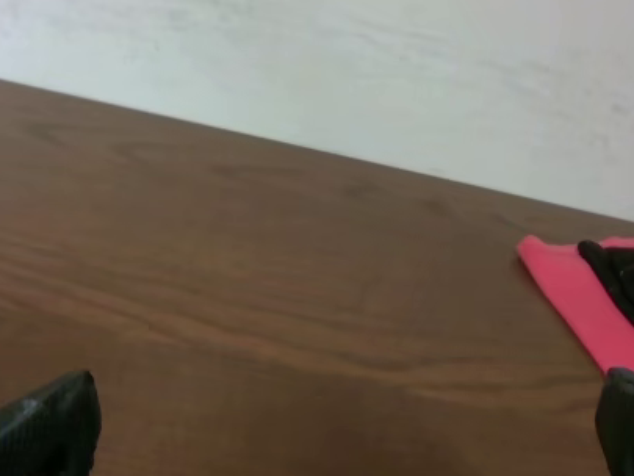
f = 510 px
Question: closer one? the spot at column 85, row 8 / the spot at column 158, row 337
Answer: the spot at column 158, row 337

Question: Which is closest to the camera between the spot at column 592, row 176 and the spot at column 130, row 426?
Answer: the spot at column 130, row 426

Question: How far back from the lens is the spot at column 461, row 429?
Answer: 30 cm

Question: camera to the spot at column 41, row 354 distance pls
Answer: 30 cm

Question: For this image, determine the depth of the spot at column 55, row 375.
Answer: 29 cm

